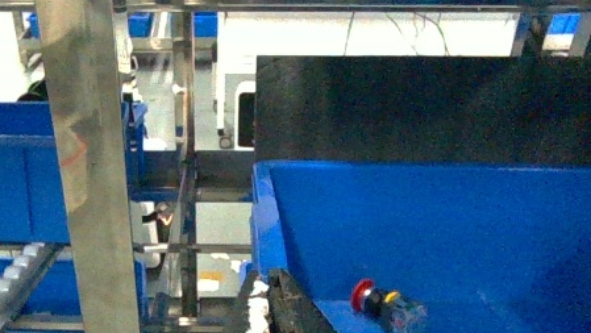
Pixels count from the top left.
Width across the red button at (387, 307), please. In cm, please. 3.9
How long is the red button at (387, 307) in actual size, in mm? 75
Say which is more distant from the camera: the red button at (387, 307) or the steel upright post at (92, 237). red button
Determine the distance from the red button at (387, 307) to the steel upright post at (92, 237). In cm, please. 35.4
